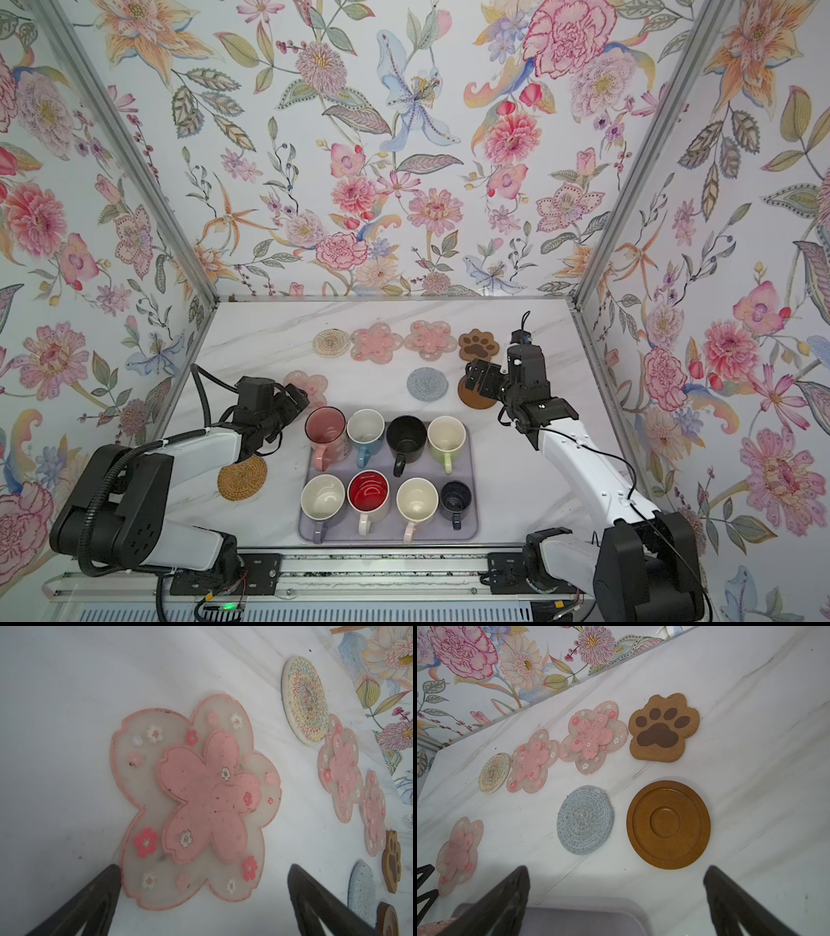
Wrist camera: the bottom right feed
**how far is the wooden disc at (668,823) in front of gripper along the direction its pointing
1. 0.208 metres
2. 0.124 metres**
2

